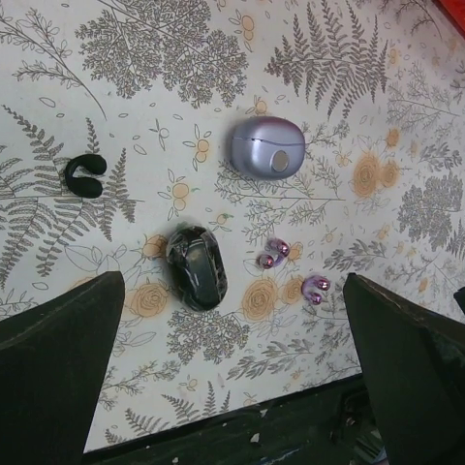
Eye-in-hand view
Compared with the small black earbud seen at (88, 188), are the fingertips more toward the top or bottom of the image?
bottom
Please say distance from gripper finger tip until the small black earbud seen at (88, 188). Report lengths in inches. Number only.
4.9
